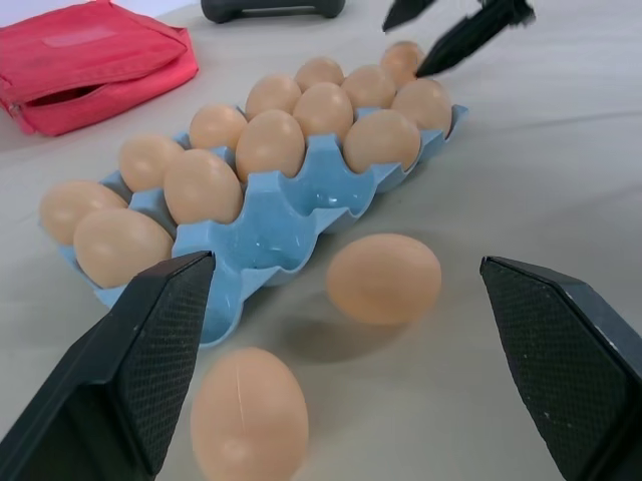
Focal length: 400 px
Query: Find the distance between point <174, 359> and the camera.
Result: 0.074m.
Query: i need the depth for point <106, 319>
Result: 0.066m.
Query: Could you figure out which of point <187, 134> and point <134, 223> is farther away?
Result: Point <187, 134>.
